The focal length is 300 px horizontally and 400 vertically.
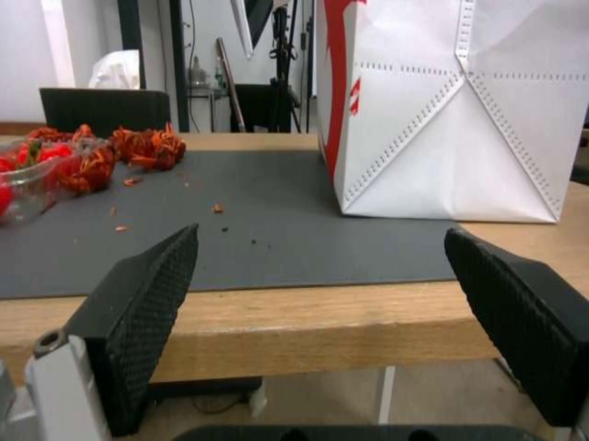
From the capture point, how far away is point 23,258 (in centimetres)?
19.5

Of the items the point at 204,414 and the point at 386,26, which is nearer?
the point at 386,26

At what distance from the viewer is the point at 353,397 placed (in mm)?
1149

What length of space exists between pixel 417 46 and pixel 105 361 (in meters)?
0.24

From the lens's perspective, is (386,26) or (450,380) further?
(450,380)

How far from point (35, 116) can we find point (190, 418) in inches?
32.13

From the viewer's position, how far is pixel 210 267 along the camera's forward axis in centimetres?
18.3

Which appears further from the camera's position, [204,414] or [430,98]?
[204,414]

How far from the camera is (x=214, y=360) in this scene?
13.6cm

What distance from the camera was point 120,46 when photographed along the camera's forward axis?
897 millimetres

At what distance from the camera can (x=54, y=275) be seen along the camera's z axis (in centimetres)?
17.6

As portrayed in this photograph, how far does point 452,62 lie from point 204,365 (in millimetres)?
233

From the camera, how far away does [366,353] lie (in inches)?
5.55

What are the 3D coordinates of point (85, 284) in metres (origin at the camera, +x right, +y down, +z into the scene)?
(-0.122, 0.026, 0.168)

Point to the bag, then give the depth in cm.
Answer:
[461, 110], 23.2 cm

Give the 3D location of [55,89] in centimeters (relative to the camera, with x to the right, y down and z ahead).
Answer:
(-49.6, -20.6, 59.6)

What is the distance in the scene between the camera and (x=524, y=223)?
0.25 metres

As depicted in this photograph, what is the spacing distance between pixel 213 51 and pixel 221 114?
0.61 meters
